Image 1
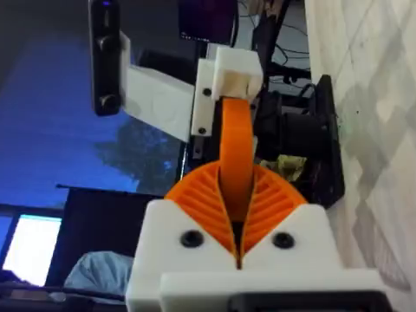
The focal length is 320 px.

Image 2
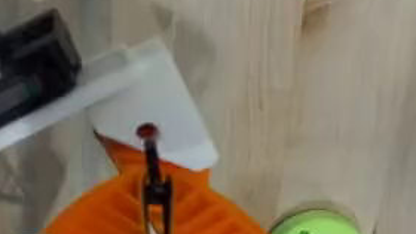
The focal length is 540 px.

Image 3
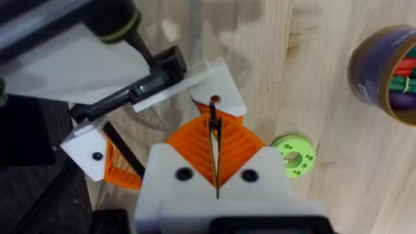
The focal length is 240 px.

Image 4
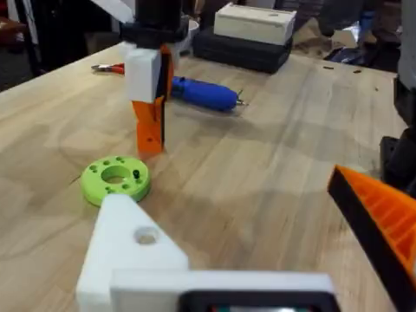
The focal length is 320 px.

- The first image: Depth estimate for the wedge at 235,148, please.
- about 0.18 metres
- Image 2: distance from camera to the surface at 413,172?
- about 0.47 metres
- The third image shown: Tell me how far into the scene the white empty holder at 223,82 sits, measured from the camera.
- about 0.21 metres
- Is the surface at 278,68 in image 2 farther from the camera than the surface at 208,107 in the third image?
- yes
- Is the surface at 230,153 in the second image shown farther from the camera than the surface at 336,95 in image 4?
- no
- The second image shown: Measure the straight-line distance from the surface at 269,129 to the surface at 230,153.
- about 0.03 metres
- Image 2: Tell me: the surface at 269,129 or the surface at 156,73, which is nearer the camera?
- the surface at 156,73
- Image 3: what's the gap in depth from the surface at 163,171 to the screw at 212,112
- about 0.05 metres
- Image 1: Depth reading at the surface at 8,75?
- about 2.45 metres
